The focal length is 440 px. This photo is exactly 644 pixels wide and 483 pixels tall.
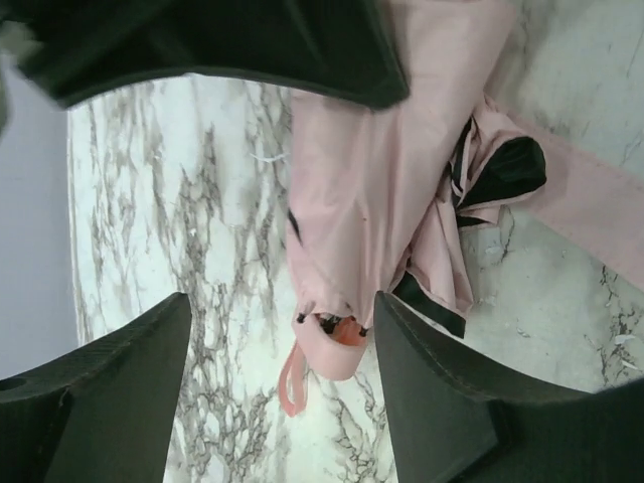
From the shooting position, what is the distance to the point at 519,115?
0.180m

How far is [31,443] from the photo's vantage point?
0.188ft

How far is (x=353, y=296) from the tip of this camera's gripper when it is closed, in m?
0.048

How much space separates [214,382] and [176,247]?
0.409 ft

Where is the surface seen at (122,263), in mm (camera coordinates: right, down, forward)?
(-225, 24, 479)

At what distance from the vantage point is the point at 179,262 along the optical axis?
388 mm

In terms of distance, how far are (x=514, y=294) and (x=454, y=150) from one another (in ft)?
0.221

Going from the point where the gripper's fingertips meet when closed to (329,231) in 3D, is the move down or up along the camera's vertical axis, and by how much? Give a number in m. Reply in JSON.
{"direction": "up", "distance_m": 0.024}

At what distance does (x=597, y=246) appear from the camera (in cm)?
16.7

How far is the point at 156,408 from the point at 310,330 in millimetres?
112

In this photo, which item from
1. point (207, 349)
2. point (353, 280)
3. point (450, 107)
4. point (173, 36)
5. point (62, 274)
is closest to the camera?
point (173, 36)

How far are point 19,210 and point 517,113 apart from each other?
613 millimetres

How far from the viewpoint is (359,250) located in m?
0.184

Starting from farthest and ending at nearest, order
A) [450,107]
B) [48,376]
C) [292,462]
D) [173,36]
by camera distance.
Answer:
[292,462], [450,107], [173,36], [48,376]

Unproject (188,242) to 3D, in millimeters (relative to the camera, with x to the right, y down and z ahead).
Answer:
(-116, 1, 372)

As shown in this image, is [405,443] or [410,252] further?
[410,252]

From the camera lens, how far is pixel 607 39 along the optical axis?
15.8 centimetres

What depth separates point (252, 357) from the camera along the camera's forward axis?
327 mm

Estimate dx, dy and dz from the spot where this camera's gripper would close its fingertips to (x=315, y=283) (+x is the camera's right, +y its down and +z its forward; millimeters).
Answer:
(11, -2, 43)

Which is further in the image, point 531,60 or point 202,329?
point 202,329

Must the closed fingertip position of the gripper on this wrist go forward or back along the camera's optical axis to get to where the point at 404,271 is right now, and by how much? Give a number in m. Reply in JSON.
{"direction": "forward", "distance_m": 0.046}

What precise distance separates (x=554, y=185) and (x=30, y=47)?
0.594ft

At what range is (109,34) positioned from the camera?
0.113m

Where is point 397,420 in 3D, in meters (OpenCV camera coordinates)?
(0.020, 0.046, 0.113)

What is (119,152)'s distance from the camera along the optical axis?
17.75 inches

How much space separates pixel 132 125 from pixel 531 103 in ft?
1.217
